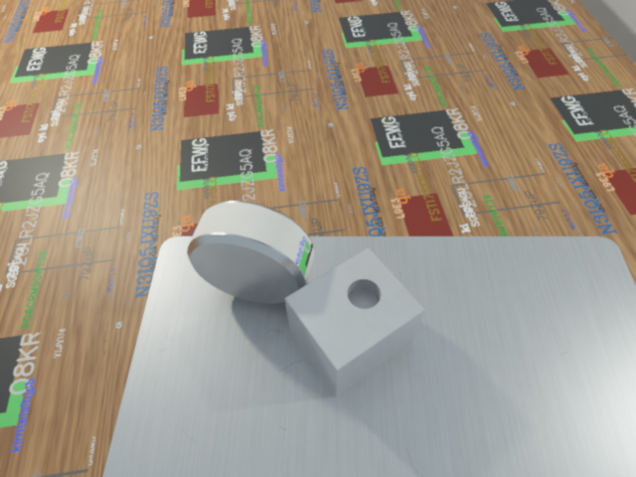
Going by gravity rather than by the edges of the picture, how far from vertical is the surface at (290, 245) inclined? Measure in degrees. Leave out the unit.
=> 41
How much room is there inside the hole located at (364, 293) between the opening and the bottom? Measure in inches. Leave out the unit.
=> 0.6
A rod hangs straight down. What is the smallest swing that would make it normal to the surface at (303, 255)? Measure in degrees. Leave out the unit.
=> 69
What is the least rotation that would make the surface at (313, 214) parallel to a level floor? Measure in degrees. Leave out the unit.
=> 0
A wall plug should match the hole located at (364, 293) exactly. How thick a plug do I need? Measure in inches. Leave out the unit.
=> 0.9
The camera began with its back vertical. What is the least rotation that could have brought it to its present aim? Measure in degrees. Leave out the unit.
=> 55
